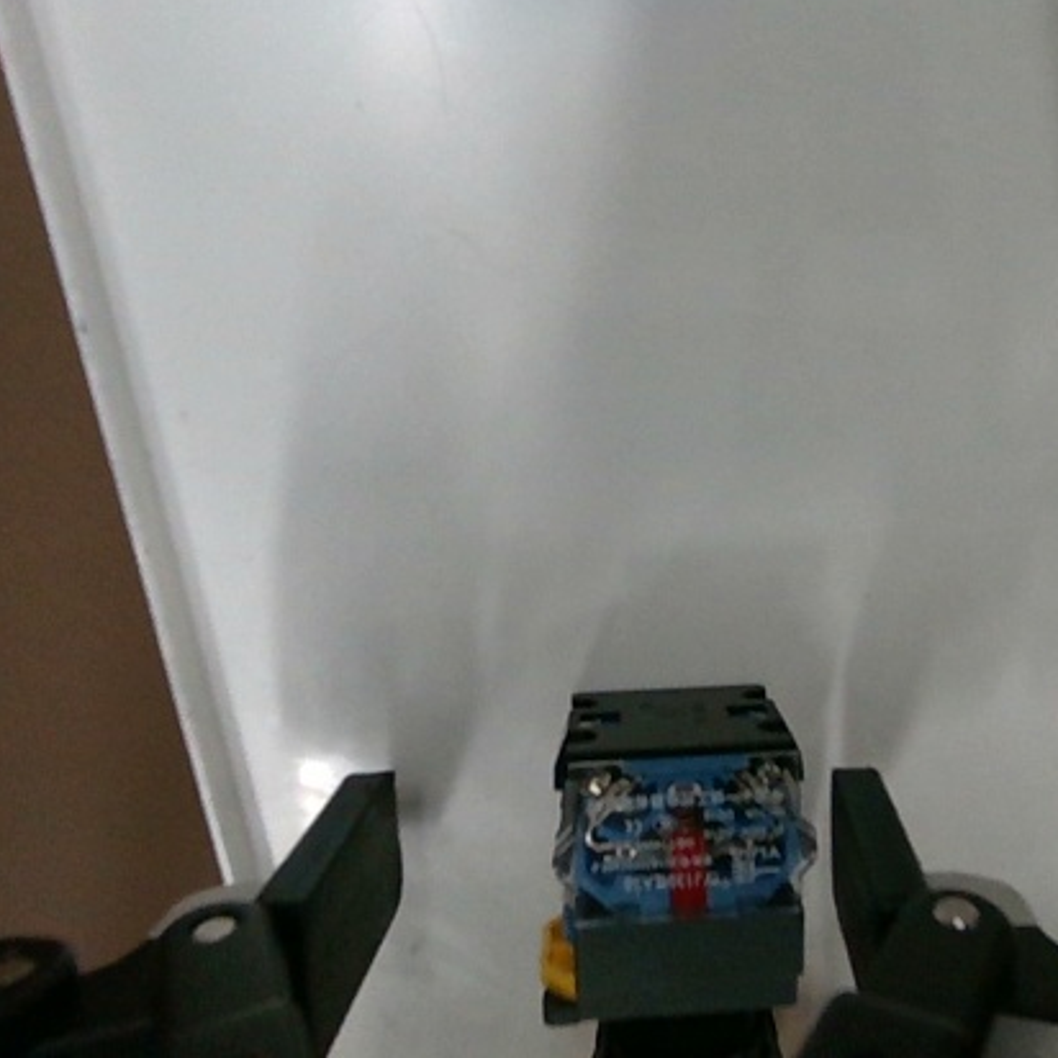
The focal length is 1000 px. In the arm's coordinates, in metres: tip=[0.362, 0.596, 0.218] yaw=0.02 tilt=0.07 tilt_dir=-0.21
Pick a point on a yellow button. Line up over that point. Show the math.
Yellow button: pixel (558, 961)
Going straight down, the gripper lands at: (613, 807)
Gap right in the picture: about -0.008 m
Gap up in the picture: about -0.008 m
Picture right, in the arm's axes = (cos(yaw), sin(yaw)) = (cos(0.02), sin(0.02)) = (1.000, 0.020)
Picture up, in the arm's axes = (-sin(yaw), cos(yaw)) = (-0.020, 1.000)
Move = gap right * picture right + gap up * picture up = -0.008 * (1.000, 0.020) + (-0.008) * (-0.020, 1.000) = (-0.008, -0.008) m
Goal = tip + move = (0.362, 0.596) + (-0.008, -0.008) = (0.354, 0.588) m
Distance to move = sqrt((-0.008)^2 + (-0.008)^2) = 0.011 m
Already lined up (within 0.02 m)? 0.011 < 0.02, so yes
